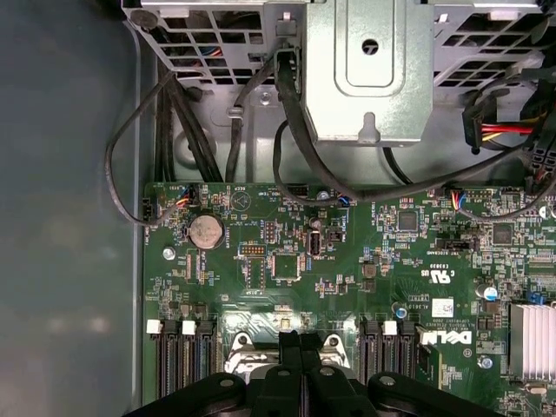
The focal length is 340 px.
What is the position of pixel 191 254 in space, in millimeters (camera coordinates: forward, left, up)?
(212, 53, -26)

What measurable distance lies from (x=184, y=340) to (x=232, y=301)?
3.6cm

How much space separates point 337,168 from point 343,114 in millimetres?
96

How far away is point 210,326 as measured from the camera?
0.196 m

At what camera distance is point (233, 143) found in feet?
0.739

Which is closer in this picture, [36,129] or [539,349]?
[36,129]

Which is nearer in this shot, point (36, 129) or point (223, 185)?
point (36, 129)

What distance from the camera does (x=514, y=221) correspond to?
209 mm

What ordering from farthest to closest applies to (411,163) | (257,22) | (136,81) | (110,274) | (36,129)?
(411,163), (136,81), (110,274), (257,22), (36,129)

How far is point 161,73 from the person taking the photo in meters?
0.207

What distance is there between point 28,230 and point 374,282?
0.176 metres

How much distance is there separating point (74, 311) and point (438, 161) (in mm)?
221

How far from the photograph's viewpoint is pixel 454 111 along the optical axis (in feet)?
0.732

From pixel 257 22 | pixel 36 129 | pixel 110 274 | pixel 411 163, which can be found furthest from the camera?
pixel 411 163

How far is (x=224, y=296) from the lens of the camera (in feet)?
0.694

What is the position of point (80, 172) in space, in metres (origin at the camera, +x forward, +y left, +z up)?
(0.151, 0.088, 0.018)

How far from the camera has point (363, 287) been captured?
0.689ft

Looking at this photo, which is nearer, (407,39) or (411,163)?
(407,39)

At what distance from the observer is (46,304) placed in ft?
0.426

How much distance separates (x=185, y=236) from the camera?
8.19 inches

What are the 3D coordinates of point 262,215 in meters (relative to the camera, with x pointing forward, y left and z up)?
(0.211, 0.009, -0.002)

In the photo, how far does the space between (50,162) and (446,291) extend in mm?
217

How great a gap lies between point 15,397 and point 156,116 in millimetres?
168
